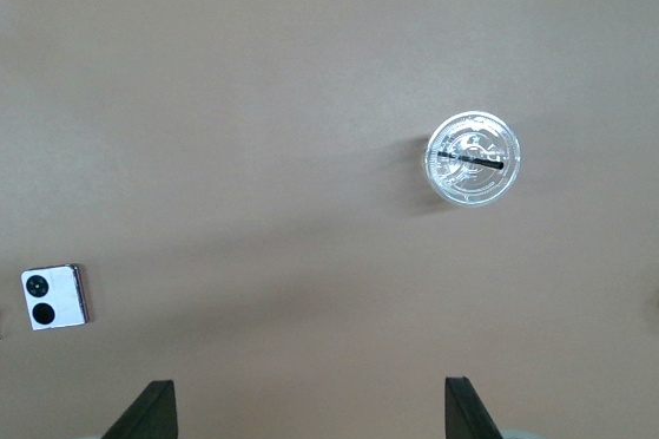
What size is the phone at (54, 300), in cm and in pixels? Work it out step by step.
True size ≈ 8.8 cm
Edges: (48, 267), (60, 327)
Size in the image = √((60 − 48)² + (327 − 267)²) = 61 px
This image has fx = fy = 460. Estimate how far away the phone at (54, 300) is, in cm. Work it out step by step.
Depth = focal length × true size / size in the image = 460 × 8.8 / 61 = 66.4 cm
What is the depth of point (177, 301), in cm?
65.0
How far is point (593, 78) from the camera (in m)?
0.59
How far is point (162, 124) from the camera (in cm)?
61.4
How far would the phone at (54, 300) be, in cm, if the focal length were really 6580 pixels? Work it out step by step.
Depth = focal length × true size / size in the image = 6580 × 8.8 / 61 = 949.2 cm
